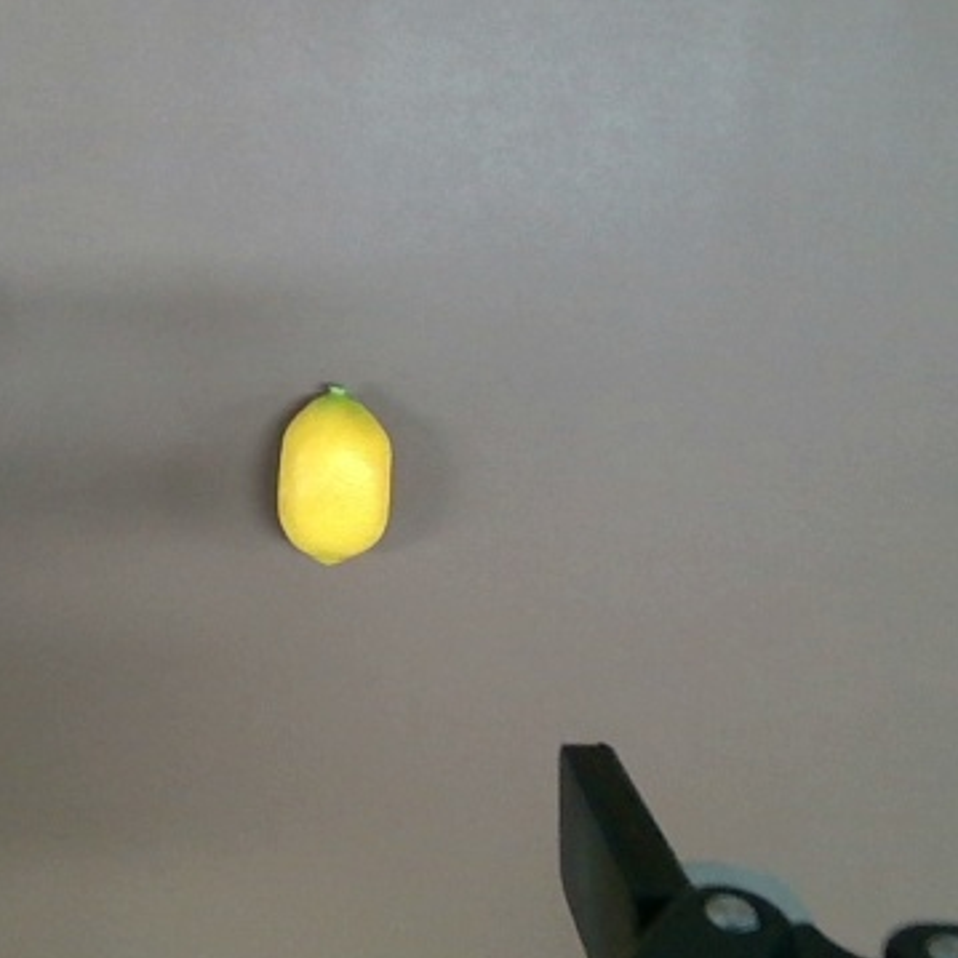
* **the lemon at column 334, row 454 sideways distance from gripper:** right 1.8 centimetres
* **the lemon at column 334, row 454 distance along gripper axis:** 34.1 centimetres
